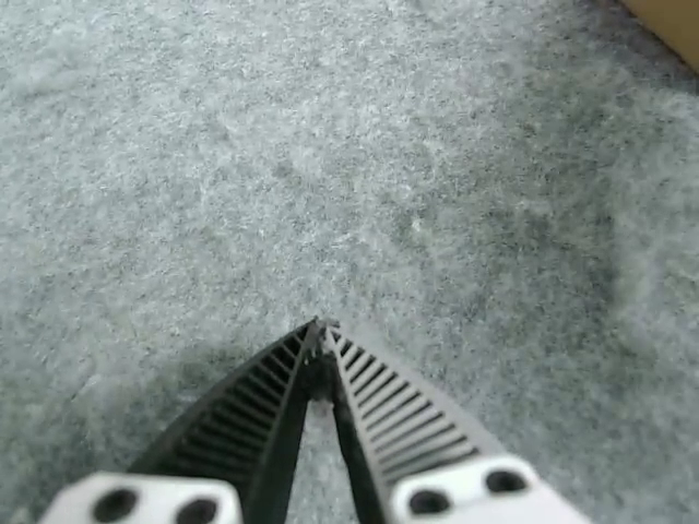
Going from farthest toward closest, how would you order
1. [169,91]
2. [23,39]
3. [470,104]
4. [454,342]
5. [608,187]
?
1. [23,39]
2. [169,91]
3. [470,104]
4. [608,187]
5. [454,342]

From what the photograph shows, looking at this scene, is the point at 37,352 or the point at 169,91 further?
the point at 169,91

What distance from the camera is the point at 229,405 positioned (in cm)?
9.8

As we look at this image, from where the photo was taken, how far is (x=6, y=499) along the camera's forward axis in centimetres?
16.2

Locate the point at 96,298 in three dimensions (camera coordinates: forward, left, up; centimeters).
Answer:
(19.2, 9.8, -1.4)

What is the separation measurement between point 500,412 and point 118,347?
137mm

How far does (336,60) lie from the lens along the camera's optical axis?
0.240m

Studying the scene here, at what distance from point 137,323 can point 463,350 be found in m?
0.121

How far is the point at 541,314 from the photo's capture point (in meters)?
0.172

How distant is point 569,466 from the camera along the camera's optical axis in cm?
15.0

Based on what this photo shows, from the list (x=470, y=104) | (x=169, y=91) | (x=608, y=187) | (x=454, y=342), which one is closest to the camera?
(x=454, y=342)

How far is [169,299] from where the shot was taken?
0.189 m

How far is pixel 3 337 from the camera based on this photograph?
18.9 cm

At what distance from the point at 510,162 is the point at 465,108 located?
34 millimetres

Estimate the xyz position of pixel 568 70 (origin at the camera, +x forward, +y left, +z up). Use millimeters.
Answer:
(222, -98, 86)

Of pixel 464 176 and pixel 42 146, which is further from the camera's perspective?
pixel 42 146

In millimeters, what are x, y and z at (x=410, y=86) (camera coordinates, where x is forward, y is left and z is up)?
(228, -28, 81)

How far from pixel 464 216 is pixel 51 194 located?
179 millimetres

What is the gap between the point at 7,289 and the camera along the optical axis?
0.198m

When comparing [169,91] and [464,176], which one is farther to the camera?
[169,91]

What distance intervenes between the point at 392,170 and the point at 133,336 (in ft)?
0.396

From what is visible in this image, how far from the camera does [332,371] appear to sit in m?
0.115

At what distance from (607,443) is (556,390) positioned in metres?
0.021
